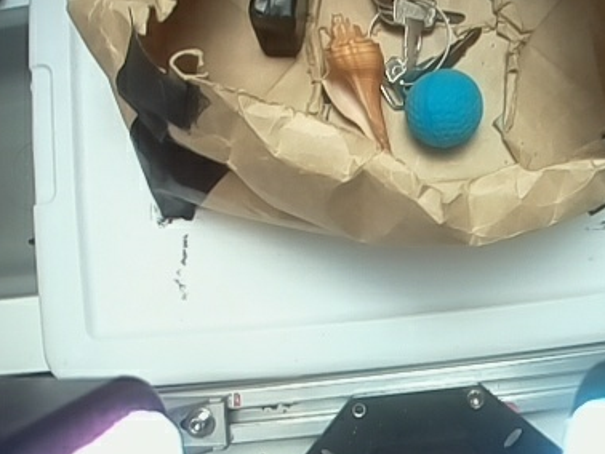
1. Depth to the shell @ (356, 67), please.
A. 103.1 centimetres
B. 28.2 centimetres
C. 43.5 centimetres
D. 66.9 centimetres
B.
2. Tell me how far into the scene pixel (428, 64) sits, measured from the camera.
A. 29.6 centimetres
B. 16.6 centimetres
A.
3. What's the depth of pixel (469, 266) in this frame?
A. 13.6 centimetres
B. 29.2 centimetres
B.
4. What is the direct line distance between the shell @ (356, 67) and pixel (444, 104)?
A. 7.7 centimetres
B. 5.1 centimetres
B.
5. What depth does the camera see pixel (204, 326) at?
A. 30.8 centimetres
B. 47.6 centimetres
A.
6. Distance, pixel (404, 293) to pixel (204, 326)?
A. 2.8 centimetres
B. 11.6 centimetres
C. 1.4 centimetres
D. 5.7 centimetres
B.
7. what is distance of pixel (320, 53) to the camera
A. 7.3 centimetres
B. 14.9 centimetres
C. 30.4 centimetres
C.
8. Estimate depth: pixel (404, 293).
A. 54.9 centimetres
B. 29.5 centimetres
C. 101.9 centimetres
B.
